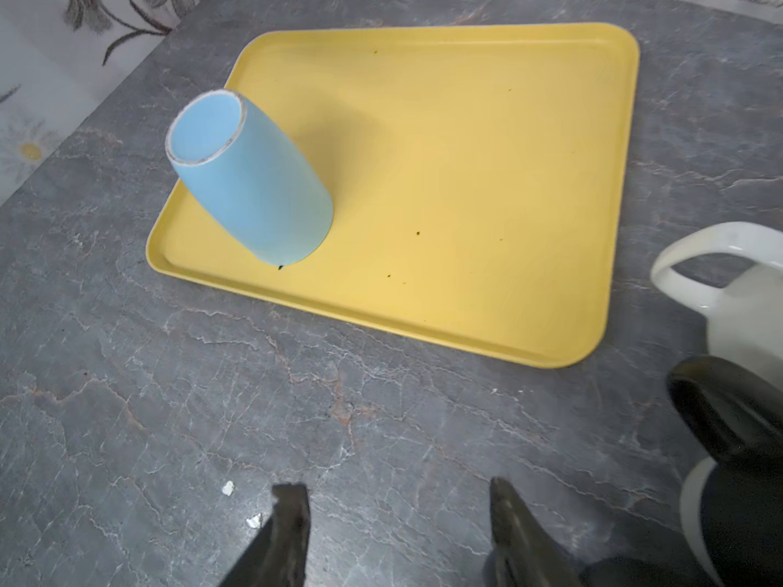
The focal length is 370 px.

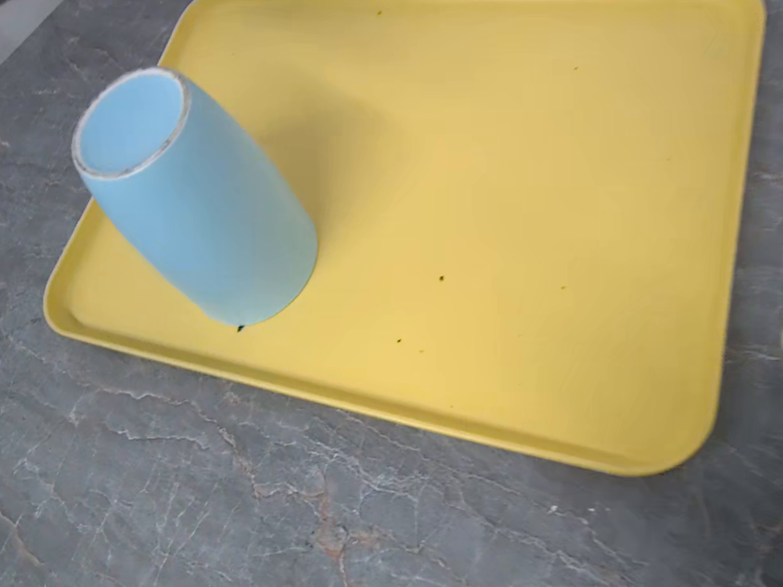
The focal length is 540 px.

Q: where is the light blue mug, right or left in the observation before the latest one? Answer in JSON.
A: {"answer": "left"}
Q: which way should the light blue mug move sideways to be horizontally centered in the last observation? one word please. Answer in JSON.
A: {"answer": "right"}
